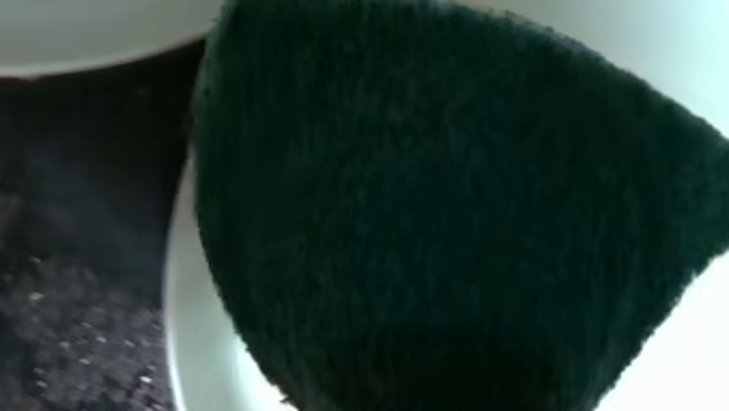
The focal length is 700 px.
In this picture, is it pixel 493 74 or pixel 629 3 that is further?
pixel 629 3

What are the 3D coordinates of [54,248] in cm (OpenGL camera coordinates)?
(-6.4, -0.9, -15.2)

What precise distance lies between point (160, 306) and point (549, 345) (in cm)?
11.3

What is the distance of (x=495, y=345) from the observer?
0.06 meters

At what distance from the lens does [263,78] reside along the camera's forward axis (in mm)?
67

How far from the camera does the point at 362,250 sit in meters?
0.06

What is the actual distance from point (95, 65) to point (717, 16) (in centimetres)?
12.5

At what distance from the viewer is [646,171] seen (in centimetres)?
6.2

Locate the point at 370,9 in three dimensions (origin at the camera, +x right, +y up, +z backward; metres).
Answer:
(0.001, 0.018, -0.066)

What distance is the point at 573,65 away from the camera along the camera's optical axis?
0.06 m

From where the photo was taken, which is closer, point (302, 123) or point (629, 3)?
point (302, 123)

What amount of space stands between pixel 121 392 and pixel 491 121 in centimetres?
12.4

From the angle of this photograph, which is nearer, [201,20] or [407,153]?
[407,153]

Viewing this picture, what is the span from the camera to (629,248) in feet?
0.20

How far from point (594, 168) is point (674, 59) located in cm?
10.2

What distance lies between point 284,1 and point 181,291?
0.09 m

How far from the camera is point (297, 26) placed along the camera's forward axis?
67mm

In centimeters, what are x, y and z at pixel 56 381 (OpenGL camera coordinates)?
(-6.6, -3.9, -15.6)

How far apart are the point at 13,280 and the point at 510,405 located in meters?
0.13

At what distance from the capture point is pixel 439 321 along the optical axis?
0.06 metres

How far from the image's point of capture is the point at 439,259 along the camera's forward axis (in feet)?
0.20
